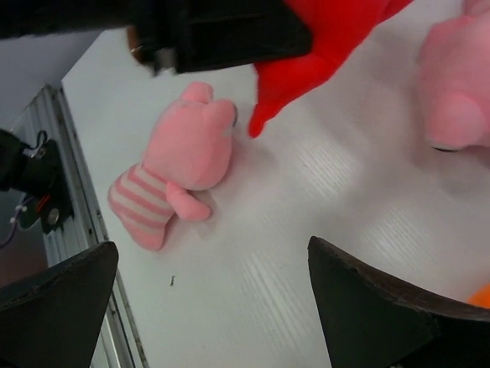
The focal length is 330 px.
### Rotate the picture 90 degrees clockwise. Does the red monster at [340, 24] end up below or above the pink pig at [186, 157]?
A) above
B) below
B

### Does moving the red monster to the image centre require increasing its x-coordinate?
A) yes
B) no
B

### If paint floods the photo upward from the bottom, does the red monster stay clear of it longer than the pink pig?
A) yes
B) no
A

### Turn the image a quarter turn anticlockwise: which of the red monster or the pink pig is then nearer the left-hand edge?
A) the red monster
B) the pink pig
A

